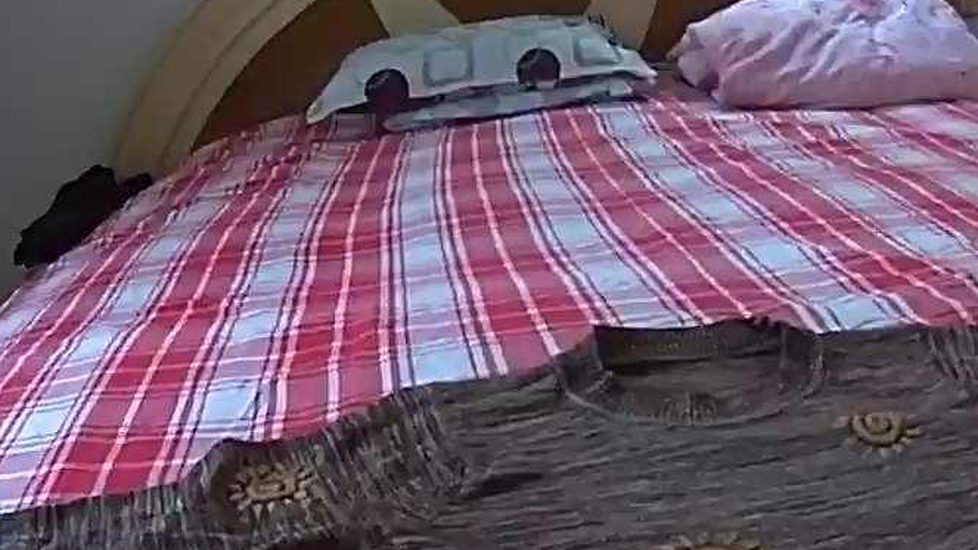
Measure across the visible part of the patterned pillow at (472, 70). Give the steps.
Actual span ≈ 57.1 cm
Edge pixels: (320, 93), (625, 48)
Span in pixels = sqrt((625 - 320)^2 + (93 - 48)^2) = 308 px
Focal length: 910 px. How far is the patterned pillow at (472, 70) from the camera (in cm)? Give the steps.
Depth = focal length * actual span / span in pixels = 910 * 57.1 / 308 = 168.7 cm
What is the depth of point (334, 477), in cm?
57.4
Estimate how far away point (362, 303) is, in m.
0.853
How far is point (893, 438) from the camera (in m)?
0.501
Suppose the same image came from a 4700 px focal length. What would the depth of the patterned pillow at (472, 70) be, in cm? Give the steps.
Depth = focal length * actual span / span in pixels = 4700 * 57.1 / 308 = 871.3 cm
